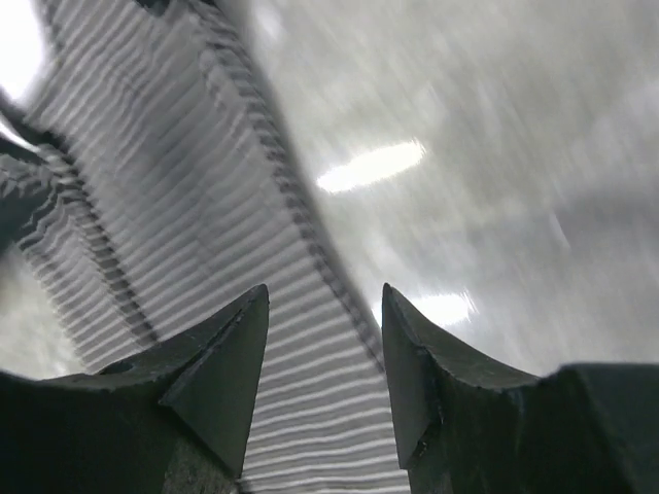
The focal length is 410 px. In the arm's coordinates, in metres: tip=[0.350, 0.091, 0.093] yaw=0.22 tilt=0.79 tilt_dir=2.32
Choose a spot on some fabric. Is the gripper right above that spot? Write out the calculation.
Fabric: at (154, 165)
Going straight down, the gripper lands at: (396, 250)
Error right in the image ≈ -0.175 m
Error up in the image ≈ 0.043 m
Image right, in the arm's axes = (cos(yaw), sin(yaw)) = (cos(0.22), sin(0.22)) = (0.976, 0.218)
Image up, in the arm's axes = (-sin(yaw), cos(yaw)) = (-0.218, 0.976)
Move = error right * image right + error up * image up = -0.175 * (0.976, 0.218) + 0.043 * (-0.218, 0.976) = (-0.180, 0.004) m
Target = tip + move = (0.350, 0.091) + (-0.180, 0.004) = (0.170, 0.095) m
Length of the move = sqrt((-0.180)^2 + 0.004^2) = 0.180 m
Lined up (within 0.02 m)? 0.180 >= 0.02, so no
